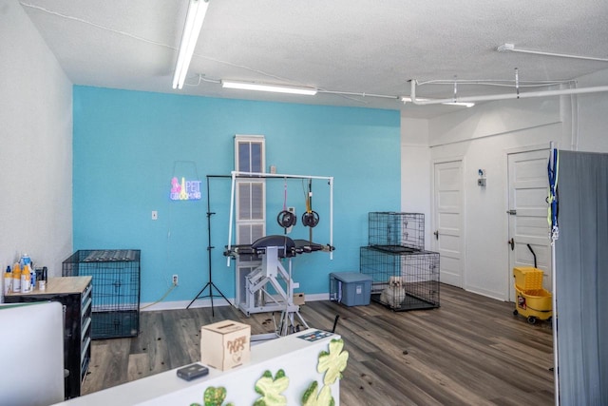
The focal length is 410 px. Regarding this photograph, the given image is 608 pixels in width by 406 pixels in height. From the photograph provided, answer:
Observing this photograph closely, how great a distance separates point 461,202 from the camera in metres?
6.90

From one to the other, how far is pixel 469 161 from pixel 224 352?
6218mm

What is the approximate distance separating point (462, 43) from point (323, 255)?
351 centimetres

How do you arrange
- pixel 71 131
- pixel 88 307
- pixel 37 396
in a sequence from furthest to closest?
pixel 71 131
pixel 88 307
pixel 37 396

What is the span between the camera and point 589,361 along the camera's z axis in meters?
2.91

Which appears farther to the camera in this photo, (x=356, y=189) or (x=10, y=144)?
(x=356, y=189)

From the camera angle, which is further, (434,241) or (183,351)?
(434,241)

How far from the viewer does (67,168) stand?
4.98 meters

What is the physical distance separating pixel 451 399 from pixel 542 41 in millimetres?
3291

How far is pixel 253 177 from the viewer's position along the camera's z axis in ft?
18.7

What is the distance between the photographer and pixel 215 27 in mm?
3582

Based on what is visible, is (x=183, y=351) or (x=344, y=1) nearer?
(x=344, y=1)

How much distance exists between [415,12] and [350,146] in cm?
327

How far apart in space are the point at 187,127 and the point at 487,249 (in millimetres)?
4809

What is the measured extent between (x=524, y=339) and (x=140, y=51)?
4.99 m

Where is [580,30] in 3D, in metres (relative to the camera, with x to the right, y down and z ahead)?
(2.45, -1.52, 3.65)

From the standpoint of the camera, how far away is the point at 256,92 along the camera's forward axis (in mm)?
5602

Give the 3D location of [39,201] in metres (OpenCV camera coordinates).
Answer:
(-2.40, -0.02, 3.75)

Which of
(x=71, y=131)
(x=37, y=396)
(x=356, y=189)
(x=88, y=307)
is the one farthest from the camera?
(x=356, y=189)

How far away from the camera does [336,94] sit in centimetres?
574

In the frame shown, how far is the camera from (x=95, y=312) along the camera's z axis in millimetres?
5262

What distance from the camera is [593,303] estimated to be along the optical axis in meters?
2.94

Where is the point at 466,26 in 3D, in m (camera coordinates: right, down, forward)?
(1.40, -1.52, 3.55)
